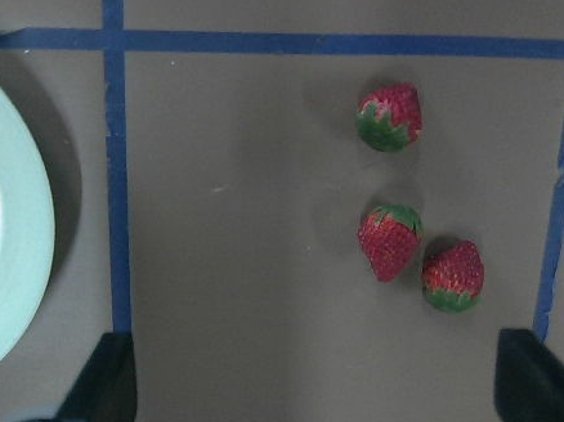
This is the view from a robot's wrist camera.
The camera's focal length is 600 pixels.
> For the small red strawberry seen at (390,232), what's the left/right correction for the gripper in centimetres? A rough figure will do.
Right: 4 centimeters
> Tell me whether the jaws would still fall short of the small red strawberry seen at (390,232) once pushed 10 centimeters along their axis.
Yes
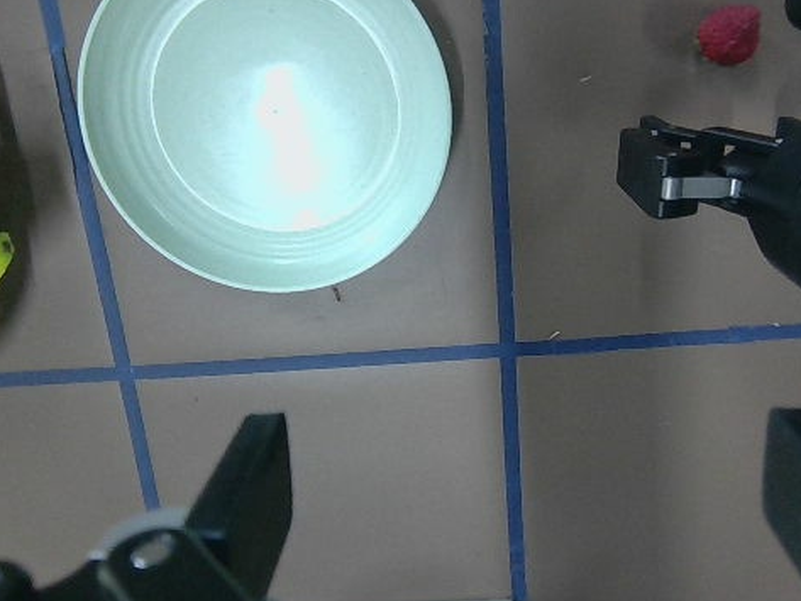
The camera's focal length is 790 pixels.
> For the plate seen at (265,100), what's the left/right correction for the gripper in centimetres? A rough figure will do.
Left: 13 centimeters
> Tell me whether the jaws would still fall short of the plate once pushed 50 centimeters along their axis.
No
